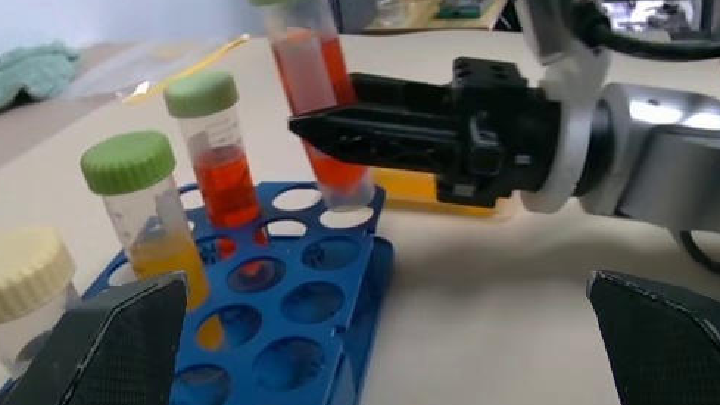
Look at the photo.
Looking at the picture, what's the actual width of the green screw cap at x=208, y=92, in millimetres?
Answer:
34 millimetres
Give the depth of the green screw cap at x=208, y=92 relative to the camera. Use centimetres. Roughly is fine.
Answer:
27 centimetres
